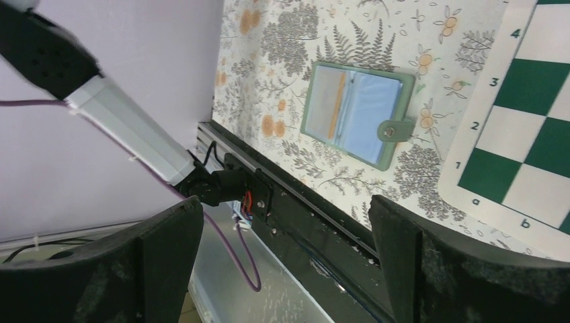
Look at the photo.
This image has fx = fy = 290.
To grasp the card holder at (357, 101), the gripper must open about 10cm.
